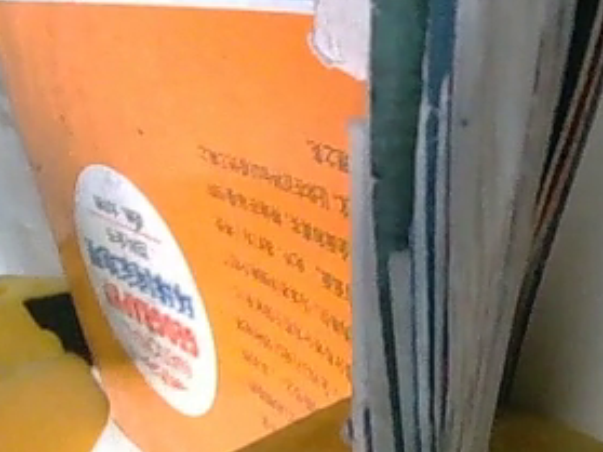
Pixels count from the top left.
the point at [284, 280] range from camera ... 11.7 cm
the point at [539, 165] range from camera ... 6.1 cm
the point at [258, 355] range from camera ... 13.2 cm
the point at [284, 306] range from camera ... 12.0 cm
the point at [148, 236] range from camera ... 15.1 cm
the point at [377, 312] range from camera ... 6.3 cm
